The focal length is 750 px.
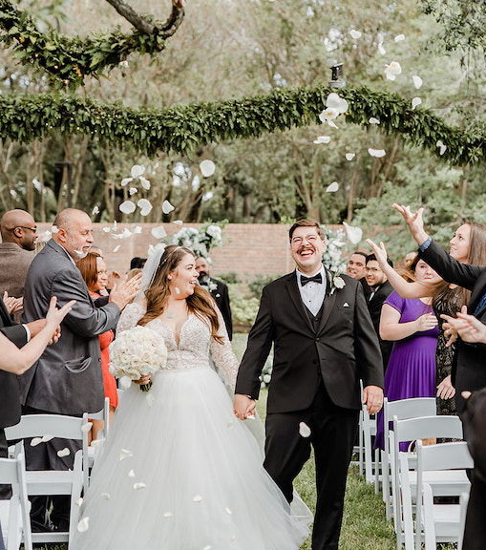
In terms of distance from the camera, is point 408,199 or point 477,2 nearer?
point 477,2

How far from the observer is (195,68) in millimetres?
18720

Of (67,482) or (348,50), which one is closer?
(67,482)

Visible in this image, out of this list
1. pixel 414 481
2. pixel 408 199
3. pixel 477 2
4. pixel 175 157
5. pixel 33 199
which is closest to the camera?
pixel 414 481

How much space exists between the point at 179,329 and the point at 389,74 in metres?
1.98

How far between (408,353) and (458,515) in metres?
2.07

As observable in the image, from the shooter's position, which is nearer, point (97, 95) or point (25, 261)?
point (25, 261)

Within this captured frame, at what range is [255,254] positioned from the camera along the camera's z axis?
64.4 feet

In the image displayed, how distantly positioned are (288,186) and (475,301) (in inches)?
742

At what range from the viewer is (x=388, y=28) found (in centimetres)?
1799

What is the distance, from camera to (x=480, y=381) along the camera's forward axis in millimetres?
3794

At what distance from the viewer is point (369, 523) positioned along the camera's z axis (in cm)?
518

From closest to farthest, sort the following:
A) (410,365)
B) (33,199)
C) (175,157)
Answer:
1. (410,365)
2. (175,157)
3. (33,199)

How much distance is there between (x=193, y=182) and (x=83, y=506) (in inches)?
694

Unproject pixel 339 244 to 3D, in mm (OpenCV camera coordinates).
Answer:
(945, -295, 7367)

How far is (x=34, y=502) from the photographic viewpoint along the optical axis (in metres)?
4.83

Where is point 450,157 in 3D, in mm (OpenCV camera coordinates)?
(2229, -1268, 8028)

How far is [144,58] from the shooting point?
1759 centimetres

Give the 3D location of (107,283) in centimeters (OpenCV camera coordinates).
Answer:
(-130, 8, 728)

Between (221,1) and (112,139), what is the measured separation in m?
12.7

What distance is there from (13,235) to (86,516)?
242cm

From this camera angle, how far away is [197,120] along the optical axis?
7.33 m

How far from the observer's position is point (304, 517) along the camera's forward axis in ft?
16.4
